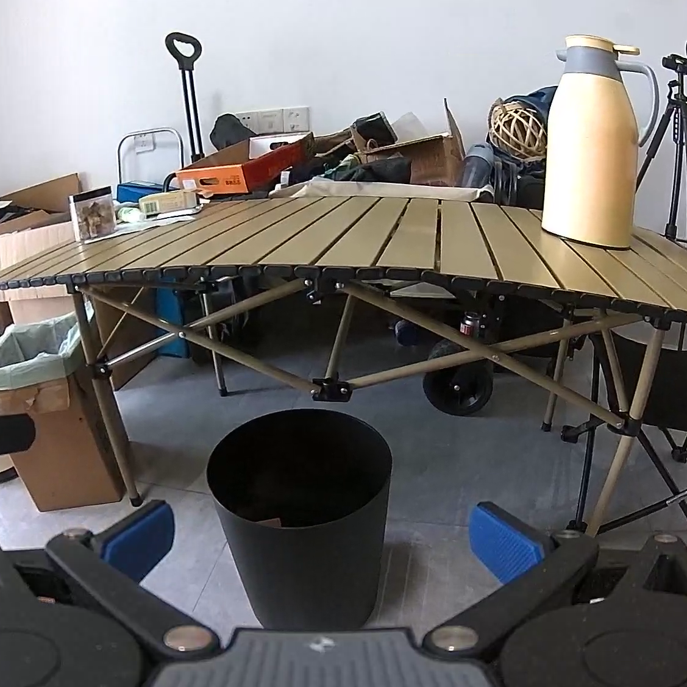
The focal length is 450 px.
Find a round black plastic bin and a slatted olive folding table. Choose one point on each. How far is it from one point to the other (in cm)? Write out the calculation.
Round black plastic bin: at (302, 508), depth ~ 67.9 cm
Slatted olive folding table: at (384, 252), depth ~ 45.4 cm
Offset across the image ~ 33.5 cm
Depth offset = 67.9 - 45.4 = 22.5 cm
Straight-line distance = sqrt(offset across the image**2 + depth offset**2) = sqrt(33.5**2 + 22.5**2) = 40.4 cm
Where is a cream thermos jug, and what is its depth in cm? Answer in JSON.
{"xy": [591, 142], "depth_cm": 44.8}
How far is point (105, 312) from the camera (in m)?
1.120
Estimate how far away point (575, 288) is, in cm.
35.7
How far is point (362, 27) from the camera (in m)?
1.074
